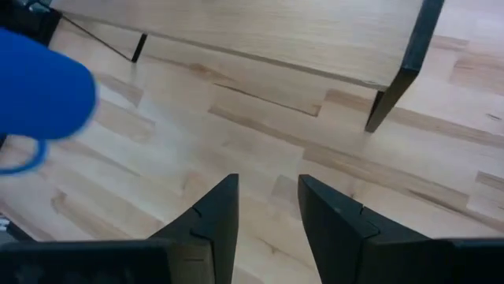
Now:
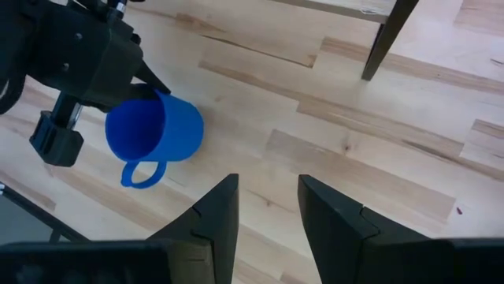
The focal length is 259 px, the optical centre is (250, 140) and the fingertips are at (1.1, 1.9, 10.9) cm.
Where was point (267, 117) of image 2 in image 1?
[273, 163]
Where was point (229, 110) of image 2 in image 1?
[236, 155]
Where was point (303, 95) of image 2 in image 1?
[309, 142]
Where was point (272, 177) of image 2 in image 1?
[277, 223]
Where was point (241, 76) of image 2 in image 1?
[249, 122]
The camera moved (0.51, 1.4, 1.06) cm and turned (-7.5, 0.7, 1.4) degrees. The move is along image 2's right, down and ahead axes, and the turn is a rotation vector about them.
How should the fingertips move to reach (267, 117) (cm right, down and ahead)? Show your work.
Match in image 1: (273, 163)
Lens distortion: small
Corrected for the turn = (273, 163) rotated by (7.5, -0.7, -1.4) degrees = (270, 128)
Shift in y = 128 − 117 = 11 px
Pixels from centre = 128 − 140 = -12 px
Depth = (focal length × move down − pixels from centre × move ahead) ÷ shift = (259 × 1.4 − (-12) × 1.06) ÷ 11 = (362.6 − (-12.72)) ÷ 11 = 375.32 ÷ 11 = 34.1 cm
Right of the camera = (x − centre x) × depth ÷ focal length = (267 − 250) × 34.1 ÷ 259 = 2.2 cm
Down from the camera = (y − centre y) × depth ÷ focal length = (117 − 140) × 34.1 ÷ 259 = -3.0 cm
Offset = (right, down, depth) − fingertips = (2.2, -3.0, 34.1) − (1.1, 1.9, 10.9) = (1.1, -4.9, 23.2) cm
If I closed now, would that point be between the fingertips? no
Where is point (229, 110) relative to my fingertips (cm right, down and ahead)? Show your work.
Match in image 1: (236, 155)
Lens distortion: small
Corrected for the turn = (236, 155) rotated by (7.5, -0.7, -1.4) degrees = (233, 121)
Shift in y = 121 − 110 = 11 px
Pixels from centre = 121 − 140 = -19 px
Depth = (focal length × move down − pixels from centre × move ahead) ÷ shift = (259 × 1.4 − (-19) × 1.06) ÷ 11 = (362.6 − (-20.14)) ÷ 11 = 382.74 ÷ 11 = 34.8 cm
Right of the camera = (x − centre x) × depth ÷ focal length = (229 − 250) × 34.8 ÷ 259 = -2.8 cm
Down from the camera = (y − centre y) × depth ÷ focal length = (110 − 140) × 34.8 ÷ 259 = -4.0 cm
Offset = (right, down, depth) − fingertips = (-2.8, -4.0, 34.8) − (1.1, 1.9, 10.9) = (-3.9, -5.9, 23.9) cm
If I closed now, would that point be between the fingertips? no
